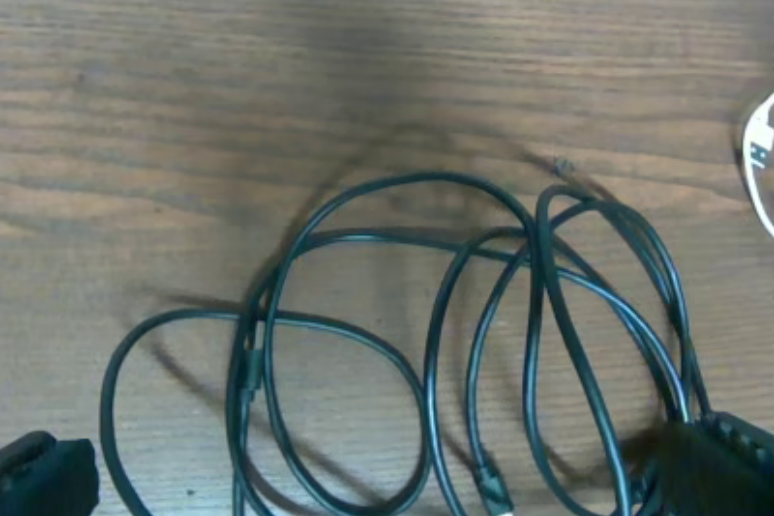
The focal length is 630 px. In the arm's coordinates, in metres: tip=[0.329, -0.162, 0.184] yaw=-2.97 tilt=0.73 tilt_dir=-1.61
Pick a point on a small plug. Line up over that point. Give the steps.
Small plug: pixel (496, 501)
Going straight down, the gripper lands at: (292, 419)
Offset right in the picture: about 0.090 m
Offset up in the picture: about -0.035 m
Picture right, in the arm's axes = (cos(yaw), sin(yaw)) = (cos(-2.97), sin(-2.97)) = (-0.985, -0.171)
Picture up, in the arm's axes = (-sin(yaw), cos(yaw)) = (0.171, -0.985)
Move = offset right * picture right + offset up * picture up = 0.090 * (-0.985, -0.171) + (-0.035) * (0.171, -0.985) = (-0.095, 0.019) m
Goal = tip + move = (0.329, -0.162) + (-0.095, 0.019) = (0.234, -0.143) m
Distance to move = sqrt((-0.095)^2 + 0.019^2) = 0.097 m
Already lined up (within 0.02 m)? 0.097 >= 0.02, so no
